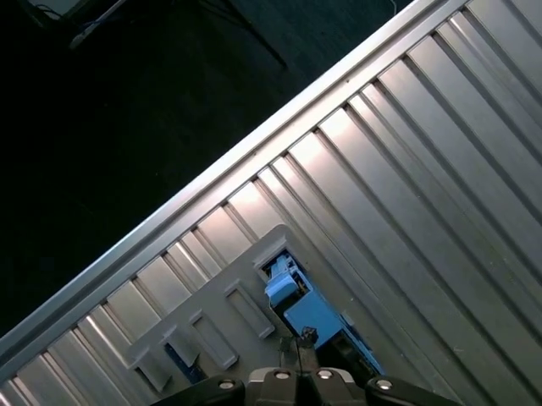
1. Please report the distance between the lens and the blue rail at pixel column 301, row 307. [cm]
Looks like 18.8 centimetres.
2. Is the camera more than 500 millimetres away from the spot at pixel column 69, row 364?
no
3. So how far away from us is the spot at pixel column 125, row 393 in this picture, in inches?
The camera is 13.1 inches from the spot at pixel column 125, row 393.
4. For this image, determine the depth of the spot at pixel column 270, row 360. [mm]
Its depth is about 322 millimetres.
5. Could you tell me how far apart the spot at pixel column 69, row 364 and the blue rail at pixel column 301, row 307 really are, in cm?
~28.3 centimetres
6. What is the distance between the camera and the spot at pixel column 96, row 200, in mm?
Its depth is about 1114 millimetres.
